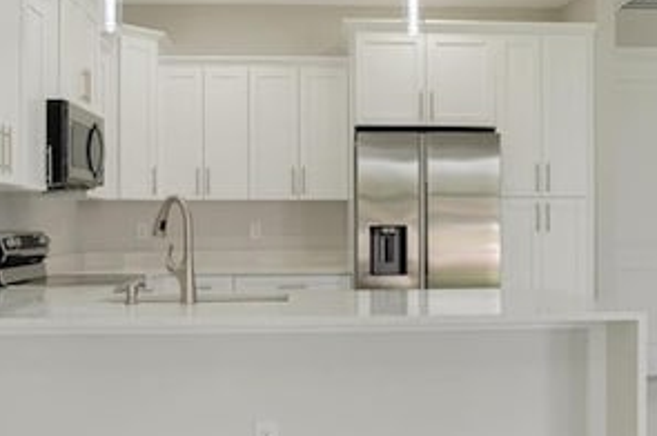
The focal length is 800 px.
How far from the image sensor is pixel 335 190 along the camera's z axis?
5.24 m

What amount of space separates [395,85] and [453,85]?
360mm

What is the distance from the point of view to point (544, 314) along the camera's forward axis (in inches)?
91.2

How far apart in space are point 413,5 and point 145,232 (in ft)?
11.1

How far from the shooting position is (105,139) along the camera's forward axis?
4812 millimetres

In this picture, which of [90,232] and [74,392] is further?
[90,232]

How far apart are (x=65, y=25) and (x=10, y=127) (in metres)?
1.14

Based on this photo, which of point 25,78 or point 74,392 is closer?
point 74,392

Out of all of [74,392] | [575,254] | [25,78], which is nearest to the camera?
[74,392]

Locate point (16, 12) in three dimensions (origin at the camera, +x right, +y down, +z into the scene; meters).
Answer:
(-1.19, -0.79, 3.09)

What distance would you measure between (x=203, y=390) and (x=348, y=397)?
0.49m

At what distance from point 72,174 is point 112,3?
1398mm

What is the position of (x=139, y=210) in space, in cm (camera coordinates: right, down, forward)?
(-130, -5, 553)

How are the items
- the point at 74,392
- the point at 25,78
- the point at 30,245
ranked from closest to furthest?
the point at 74,392, the point at 25,78, the point at 30,245

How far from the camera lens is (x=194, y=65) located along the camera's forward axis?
5196 mm

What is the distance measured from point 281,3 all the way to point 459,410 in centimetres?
359

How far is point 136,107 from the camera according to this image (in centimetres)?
503

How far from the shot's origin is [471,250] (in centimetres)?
469

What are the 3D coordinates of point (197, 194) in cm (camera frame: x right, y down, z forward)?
(-85, -15, 521)

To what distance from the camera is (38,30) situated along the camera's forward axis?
11.8 ft

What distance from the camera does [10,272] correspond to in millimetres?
3740

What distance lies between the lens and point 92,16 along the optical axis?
4.51m

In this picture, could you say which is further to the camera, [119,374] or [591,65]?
[591,65]
